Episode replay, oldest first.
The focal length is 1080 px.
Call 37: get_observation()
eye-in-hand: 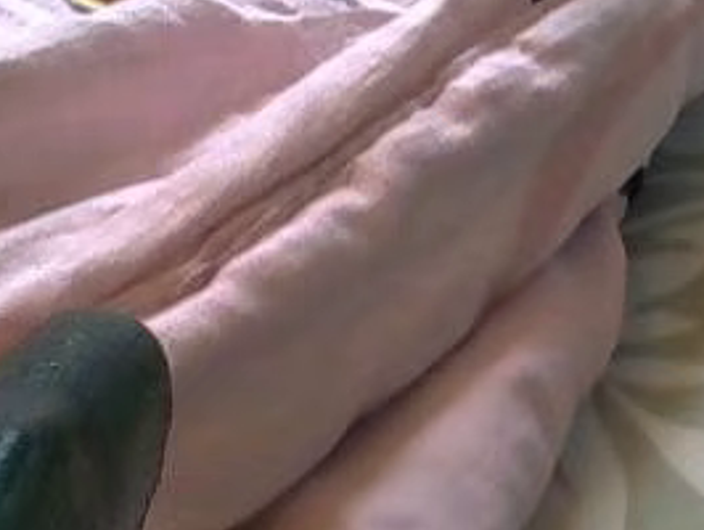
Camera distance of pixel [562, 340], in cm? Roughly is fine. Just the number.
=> 20
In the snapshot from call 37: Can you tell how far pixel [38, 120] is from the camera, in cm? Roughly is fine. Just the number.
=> 18
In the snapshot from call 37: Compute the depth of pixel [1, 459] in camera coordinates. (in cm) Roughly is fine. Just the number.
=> 7
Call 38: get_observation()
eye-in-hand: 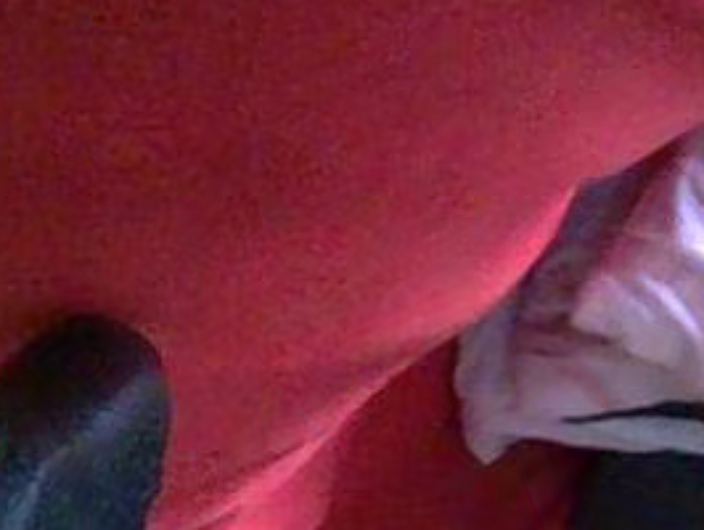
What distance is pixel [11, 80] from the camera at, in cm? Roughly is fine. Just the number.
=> 9
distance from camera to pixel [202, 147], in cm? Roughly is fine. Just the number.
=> 9
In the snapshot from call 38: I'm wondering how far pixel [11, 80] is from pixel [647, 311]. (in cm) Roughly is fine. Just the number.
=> 37
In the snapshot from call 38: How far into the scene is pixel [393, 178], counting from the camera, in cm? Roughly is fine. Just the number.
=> 10
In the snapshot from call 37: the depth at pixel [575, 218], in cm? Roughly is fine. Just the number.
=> 21
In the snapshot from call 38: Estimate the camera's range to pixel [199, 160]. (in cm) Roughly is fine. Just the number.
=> 9
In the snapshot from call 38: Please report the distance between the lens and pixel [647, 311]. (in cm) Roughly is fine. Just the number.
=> 42
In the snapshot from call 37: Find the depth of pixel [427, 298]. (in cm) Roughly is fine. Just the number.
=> 18
